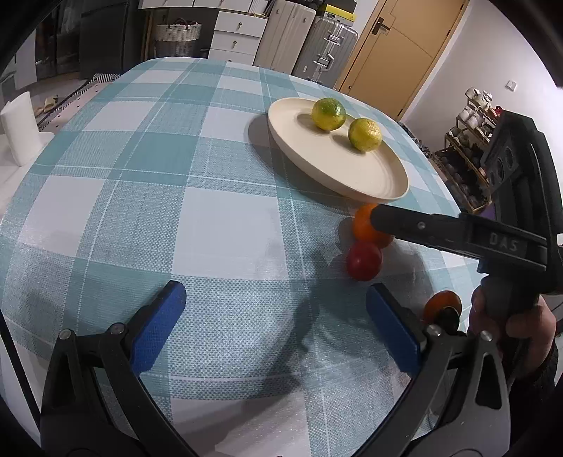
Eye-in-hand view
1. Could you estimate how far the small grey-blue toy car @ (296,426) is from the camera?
no small grey-blue toy car in this image
2. Estimate depth: the small red fruit @ (364,261).
16.4 cm
3. From the camera's viewpoint, is the cream plate @ (369,176) closer in than the spot at pixel (418,248)? (yes/no)
no
4. Point to a yellow fruit, then give the depth in centimeters.
(365,134), 28.8 cm
5. If you measured straight from the spot at pixel (420,146) to the spot at pixel (257,211) with a ruler, what would you get?
252.0 cm
6. Between the spot at pixel (297,377) and the green-yellow fruit @ (328,114), what's closest to the camera?
the spot at pixel (297,377)
